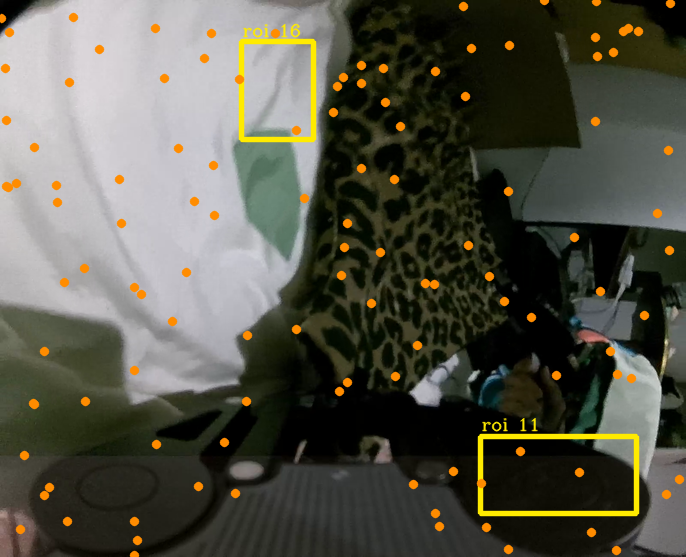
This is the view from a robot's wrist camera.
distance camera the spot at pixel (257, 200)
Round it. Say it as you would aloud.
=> fourteen centimetres
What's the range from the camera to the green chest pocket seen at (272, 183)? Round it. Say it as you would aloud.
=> fifteen centimetres
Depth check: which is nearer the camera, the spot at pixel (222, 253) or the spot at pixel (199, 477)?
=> the spot at pixel (199, 477)
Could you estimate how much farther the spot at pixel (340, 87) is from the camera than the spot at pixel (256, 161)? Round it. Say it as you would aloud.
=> five centimetres
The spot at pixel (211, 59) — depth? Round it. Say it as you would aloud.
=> eleven centimetres
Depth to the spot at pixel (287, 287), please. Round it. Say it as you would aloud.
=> sixteen centimetres
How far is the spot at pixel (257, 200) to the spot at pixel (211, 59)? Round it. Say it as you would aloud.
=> eight centimetres
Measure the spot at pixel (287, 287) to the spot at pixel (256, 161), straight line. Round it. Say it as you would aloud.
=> seven centimetres
